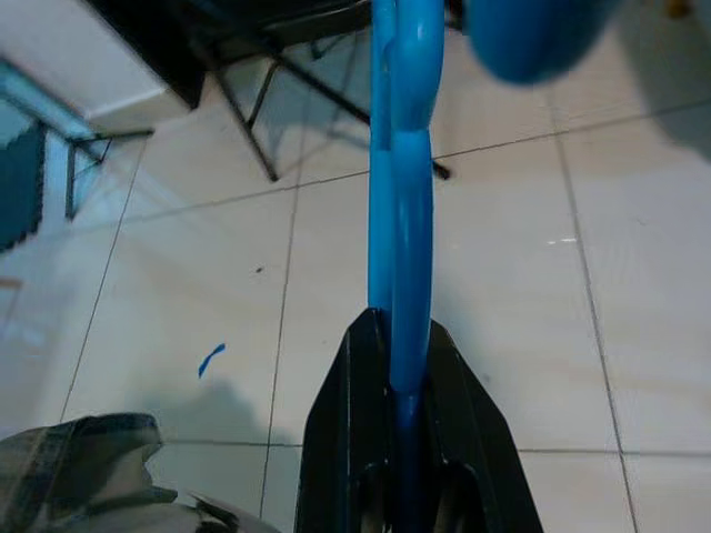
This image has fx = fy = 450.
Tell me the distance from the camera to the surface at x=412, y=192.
Roughly 2.6 in.
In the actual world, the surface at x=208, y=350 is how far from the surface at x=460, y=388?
Roughly 37.2 in.
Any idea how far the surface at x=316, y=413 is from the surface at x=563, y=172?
Roughly 34.7 in.
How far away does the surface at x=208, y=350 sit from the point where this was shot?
Roughly 37.2 in.
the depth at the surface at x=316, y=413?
Roughly 2.9 in.
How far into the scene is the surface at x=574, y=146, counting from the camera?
Roughly 33.7 in.
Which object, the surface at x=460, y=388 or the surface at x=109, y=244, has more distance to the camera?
The surface at x=109, y=244.
